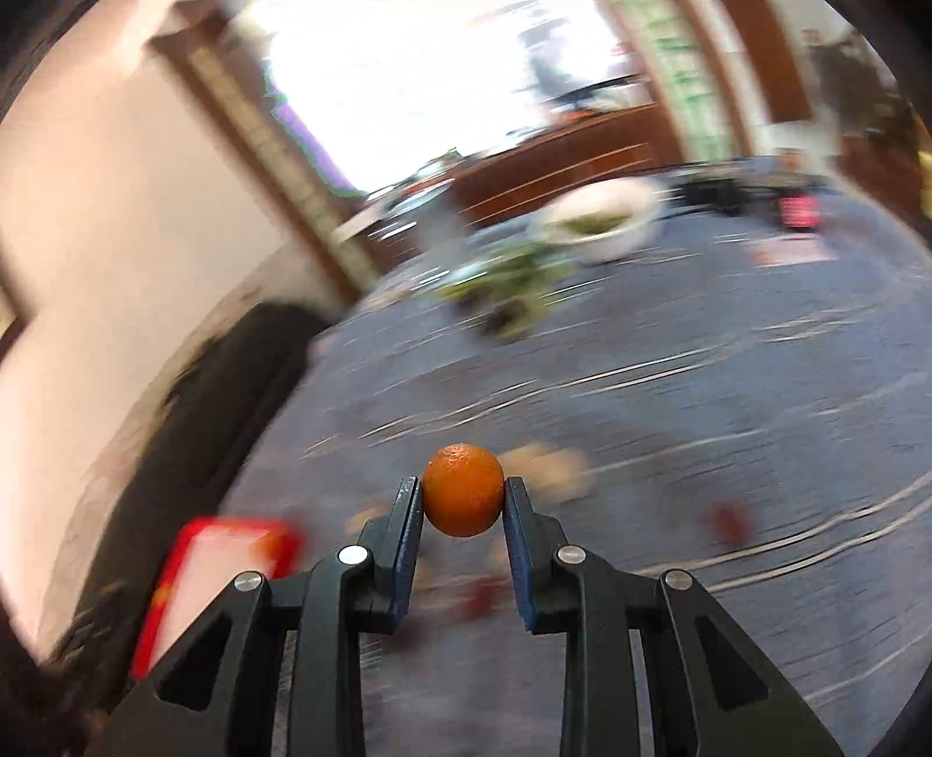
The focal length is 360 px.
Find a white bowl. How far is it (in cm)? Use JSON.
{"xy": [639, 198], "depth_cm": 33.4}
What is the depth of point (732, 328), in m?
0.212
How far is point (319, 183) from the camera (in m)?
1.154
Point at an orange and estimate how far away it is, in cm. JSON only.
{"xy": [464, 479], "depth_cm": 10.3}
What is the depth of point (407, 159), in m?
1.146
